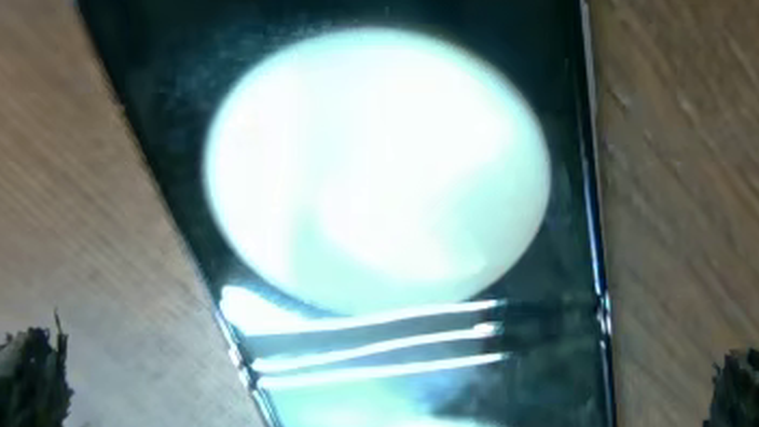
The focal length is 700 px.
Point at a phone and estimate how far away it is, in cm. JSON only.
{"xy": [337, 29], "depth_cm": 10.3}
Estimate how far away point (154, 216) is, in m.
0.128
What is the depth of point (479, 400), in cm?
14.1
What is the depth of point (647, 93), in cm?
11.5
